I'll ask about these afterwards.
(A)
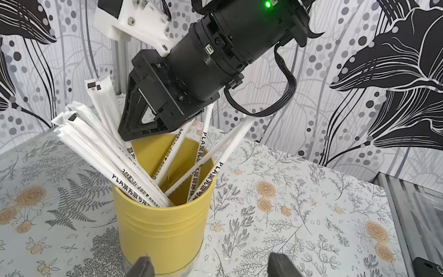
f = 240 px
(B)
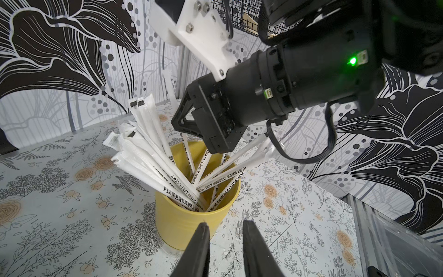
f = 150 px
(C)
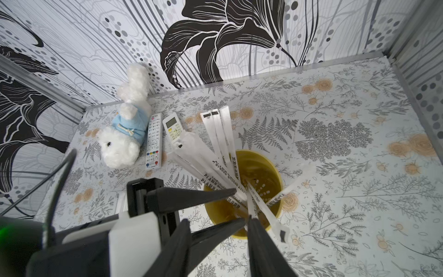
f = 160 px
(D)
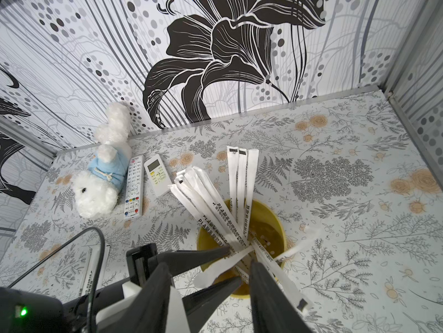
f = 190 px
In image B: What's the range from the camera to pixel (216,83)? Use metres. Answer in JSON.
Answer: {"value_m": 0.140}
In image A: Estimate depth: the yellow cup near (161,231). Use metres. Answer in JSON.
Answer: {"value_m": 0.237}
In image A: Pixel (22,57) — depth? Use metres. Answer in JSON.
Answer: {"value_m": 0.447}
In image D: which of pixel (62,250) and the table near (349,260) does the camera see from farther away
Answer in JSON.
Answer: {"value": "pixel (62,250)"}
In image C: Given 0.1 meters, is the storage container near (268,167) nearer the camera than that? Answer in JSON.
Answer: {"value": false}
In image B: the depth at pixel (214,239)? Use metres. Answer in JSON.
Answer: {"value_m": 0.301}
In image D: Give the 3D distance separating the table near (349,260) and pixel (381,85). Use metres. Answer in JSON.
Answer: {"value_m": 0.425}
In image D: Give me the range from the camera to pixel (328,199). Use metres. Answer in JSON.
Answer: {"value_m": 0.387}
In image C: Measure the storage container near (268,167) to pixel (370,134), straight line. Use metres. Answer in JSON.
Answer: {"value_m": 0.275}
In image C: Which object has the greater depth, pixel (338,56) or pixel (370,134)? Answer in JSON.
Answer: {"value": "pixel (338,56)"}
